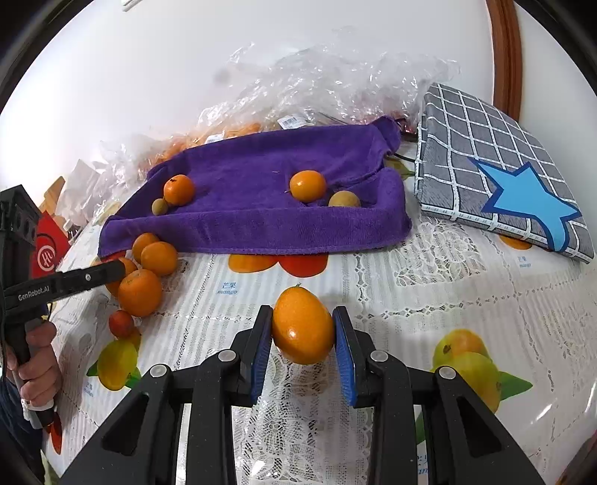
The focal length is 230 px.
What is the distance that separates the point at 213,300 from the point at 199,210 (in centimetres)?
13.0

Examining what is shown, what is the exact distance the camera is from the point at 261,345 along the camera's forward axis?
0.083 metres

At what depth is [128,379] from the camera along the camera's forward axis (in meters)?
0.116

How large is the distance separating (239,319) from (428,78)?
388 millimetres

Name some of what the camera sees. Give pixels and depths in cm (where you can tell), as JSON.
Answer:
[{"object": "purple towel", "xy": [268, 193], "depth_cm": 24.0}, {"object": "oval orange fruit", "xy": [303, 325], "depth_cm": 9.6}, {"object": "grey checked cushion", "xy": [495, 171]}, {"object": "small red fruit", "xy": [121, 322], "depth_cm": 13.4}, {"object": "lace tablecloth", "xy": [428, 283]}, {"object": "red box", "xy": [50, 250]}]

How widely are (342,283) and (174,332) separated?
0.129 metres

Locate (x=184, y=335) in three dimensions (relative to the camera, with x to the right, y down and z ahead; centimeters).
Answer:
(-8.4, 5.9, 14.2)

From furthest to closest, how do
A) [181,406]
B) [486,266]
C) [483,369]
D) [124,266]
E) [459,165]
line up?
[459,165] > [124,266] > [486,266] > [483,369] > [181,406]

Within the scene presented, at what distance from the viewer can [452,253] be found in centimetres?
14.8

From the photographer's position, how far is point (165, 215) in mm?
188

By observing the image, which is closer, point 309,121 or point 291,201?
point 291,201

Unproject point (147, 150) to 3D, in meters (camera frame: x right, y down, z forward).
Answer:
(-0.324, -0.217, 0.366)

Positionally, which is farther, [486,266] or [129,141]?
[129,141]

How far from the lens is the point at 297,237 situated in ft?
0.537

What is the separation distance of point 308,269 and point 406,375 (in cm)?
11.3

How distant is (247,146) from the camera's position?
32.2 centimetres

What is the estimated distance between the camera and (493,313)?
0.360 feet

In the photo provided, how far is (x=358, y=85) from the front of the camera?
28.3cm
